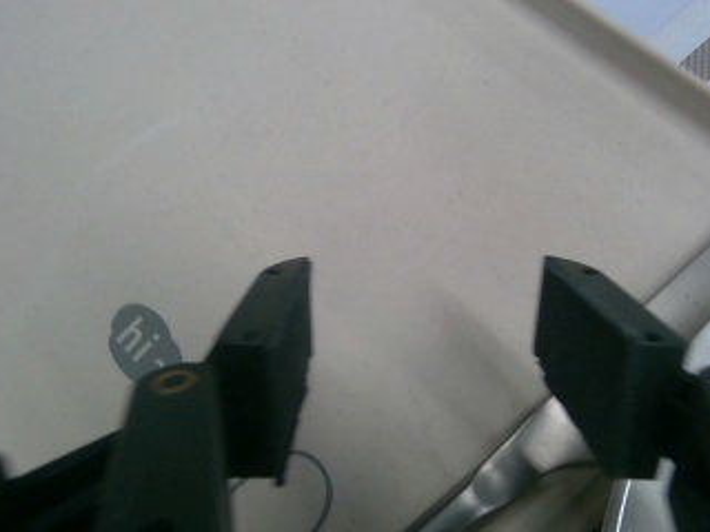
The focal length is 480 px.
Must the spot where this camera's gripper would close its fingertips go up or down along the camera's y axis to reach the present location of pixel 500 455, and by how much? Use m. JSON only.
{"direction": "down", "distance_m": 0.043}

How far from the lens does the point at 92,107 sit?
0.597 feet

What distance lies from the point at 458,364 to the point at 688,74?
4.81 inches

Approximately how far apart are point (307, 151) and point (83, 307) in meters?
0.086

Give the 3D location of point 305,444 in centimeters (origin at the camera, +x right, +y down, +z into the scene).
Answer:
(-1.3, 4.8, 13.1)

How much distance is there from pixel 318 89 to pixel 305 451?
119 mm

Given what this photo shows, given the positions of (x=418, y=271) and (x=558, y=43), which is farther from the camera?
(x=558, y=43)

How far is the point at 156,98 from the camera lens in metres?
0.179

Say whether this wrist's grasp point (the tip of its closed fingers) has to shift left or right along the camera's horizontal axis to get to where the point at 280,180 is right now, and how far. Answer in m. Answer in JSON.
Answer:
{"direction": "left", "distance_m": 0.039}

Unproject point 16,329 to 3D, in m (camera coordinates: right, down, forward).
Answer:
(-0.106, 0.020, 0.156)

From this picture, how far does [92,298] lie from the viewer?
0.156m

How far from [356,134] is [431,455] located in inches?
4.06

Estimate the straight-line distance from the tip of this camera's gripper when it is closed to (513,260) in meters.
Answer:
0.044

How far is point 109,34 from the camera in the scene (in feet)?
0.633

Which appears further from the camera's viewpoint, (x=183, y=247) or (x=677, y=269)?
(x=183, y=247)

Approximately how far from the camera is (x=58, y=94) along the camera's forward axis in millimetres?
187

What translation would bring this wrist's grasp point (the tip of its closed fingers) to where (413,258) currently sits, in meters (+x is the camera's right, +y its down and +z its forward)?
(0.003, -0.009, 0.033)

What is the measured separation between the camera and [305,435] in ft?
0.433

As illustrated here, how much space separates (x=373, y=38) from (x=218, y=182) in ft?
0.253

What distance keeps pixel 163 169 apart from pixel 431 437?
0.405 feet

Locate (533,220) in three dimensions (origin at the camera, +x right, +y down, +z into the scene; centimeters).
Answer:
(5.4, -1.4, 14.4)

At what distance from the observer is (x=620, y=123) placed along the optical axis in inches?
5.95

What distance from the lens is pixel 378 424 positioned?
130 millimetres

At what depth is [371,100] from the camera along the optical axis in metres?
0.166

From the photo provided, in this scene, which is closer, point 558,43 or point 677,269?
point 677,269
